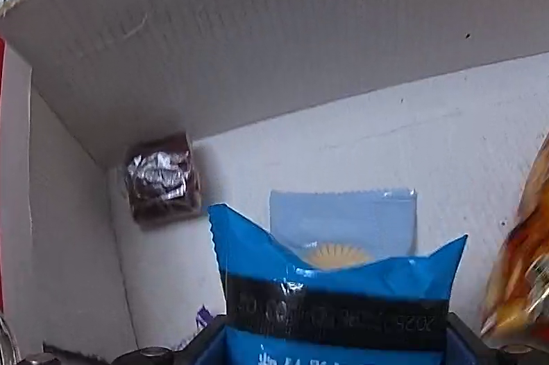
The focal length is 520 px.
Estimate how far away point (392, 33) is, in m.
0.206
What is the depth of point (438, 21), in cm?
20.7
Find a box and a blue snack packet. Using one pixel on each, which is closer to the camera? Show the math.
Box: pixel (404, 35), depth ≈ 21.0 cm
Blue snack packet: pixel (343, 345), depth ≈ 12.1 cm
Compare the depths: 12.1 < 21.0
Closer: blue snack packet
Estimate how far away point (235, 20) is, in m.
0.175
